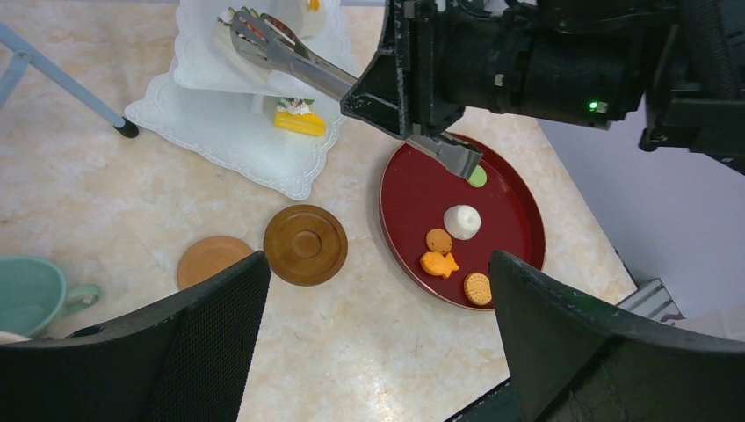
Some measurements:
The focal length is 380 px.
Q1. you're the gripper. is the teal cup less than 18cm from your fingertips? Reply YES or NO.
A1. NO.

